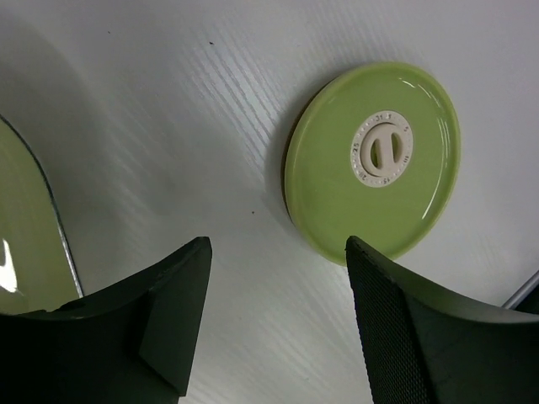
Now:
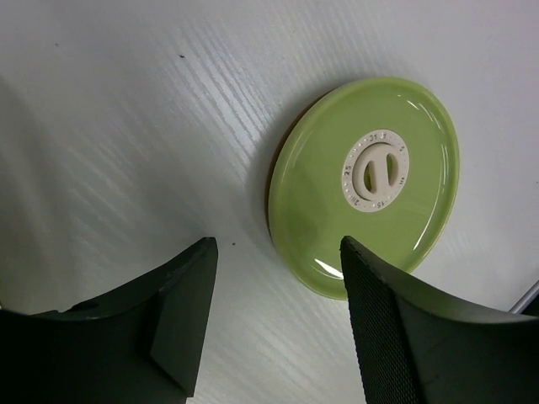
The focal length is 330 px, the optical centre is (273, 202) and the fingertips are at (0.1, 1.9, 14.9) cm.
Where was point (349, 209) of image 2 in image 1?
[358, 183]
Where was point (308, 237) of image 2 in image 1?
[320, 209]
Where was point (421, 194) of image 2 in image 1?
[424, 173]
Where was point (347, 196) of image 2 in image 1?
[355, 171]
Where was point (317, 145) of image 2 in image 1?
[327, 125]
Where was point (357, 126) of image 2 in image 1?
[363, 107]
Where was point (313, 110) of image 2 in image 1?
[324, 92]
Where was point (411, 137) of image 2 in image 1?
[414, 118]
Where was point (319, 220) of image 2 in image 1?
[330, 194]
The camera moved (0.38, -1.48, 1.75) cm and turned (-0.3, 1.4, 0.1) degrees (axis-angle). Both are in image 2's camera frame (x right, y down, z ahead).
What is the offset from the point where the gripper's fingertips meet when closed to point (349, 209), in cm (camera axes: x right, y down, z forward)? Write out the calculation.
Same point in image 1: (358, 183)
Lens distortion: small
Corrected for the turn = (358, 183) rotated by (0.3, -1.4, -0.1) degrees = (349, 181)
Disparity in y = 181 − 209 = -28 px
Pixels from centre = 181 − 202 = -21 px
Depth = (focal length × move down − pixels from centre × move ahead) ÷ disparity = (330 × (-1.48) − (-21) × 1.75) ÷ (-28) = (-488.4 − (-36.75)) ÷ (-28) = -451.65 ÷ (-28) = 16.1 cm
Right of the camera = (x − centre x) × depth ÷ focal length = (349 − 273) × 16.1 ÷ 330 = 3.7 cm
Down from the camera = (y − centre y) × depth ÷ focal length = (209 − 202) × 16.1 ÷ 330 = 0.3 cm
From the fingertips = (right, down, depth) − fingertips = (3.7, 0.3, 16.1) − (0.1, 1.9, 14.9) = (3.6, -1.6, 1.2) cm
Between the fingers? no
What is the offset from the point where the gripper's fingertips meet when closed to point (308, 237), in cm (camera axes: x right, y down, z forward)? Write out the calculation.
Same point in image 1: (320, 209)
Lens distortion: small
Corrected for the turn = (320, 209) rotated by (0.3, -1.4, -0.1) degrees = (312, 207)
Disparity in y = 207 − 237 = -30 px
Pixels from centre = 207 − 202 = 5 px
Depth = (focal length × move down − pixels from centre × move ahead) ÷ disparity = (330 × (-1.48) − 5 × 1.75) ÷ (-30) = (-488.4 − 8.75) ÷ (-30) = -497.15 ÷ (-30) = 16.6 cm
Right of the camera = (x − centre x) × depth ÷ focal length = (308 − 273) × 16.6 ÷ 330 = 1.8 cm
Down from the camera = (y − centre y) × depth ÷ focal length = (237 − 202) × 16.6 ÷ 330 = 1.8 cm
From the fingertips = (right, down, depth) − fingertips = (1.8, 1.8, 16.6) − (0.1, 1.9, 14.9) = (1.7, -0.1, 1.7) cm
Between the fingers? maybe
